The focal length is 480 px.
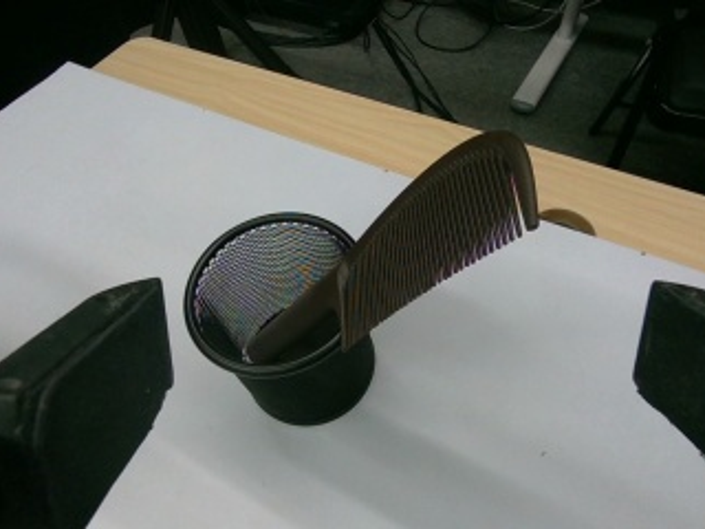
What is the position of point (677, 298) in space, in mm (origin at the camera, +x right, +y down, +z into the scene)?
(53, 6, 77)

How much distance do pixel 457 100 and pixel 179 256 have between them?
120.3 centimetres

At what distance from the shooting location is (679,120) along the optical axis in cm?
76.0

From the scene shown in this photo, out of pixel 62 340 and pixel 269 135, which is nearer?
pixel 62 340

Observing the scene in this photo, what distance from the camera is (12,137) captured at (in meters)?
0.468

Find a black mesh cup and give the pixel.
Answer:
[313, 395]

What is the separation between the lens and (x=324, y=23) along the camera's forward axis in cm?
158.0

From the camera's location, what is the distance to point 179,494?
10.79 inches

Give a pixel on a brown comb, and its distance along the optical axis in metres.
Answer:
(443, 236), 0.164 metres

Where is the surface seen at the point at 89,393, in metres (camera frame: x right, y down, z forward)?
(-0.035, 0.017, 0.063)

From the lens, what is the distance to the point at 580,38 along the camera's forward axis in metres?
1.492

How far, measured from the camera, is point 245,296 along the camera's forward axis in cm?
28.7

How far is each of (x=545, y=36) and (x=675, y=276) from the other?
1.466m

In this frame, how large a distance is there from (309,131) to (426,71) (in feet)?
3.741

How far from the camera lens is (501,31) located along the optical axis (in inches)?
60.90

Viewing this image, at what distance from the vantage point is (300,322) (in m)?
0.243

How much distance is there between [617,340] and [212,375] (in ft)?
0.852

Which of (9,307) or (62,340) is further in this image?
(9,307)

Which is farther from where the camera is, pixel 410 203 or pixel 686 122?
pixel 686 122
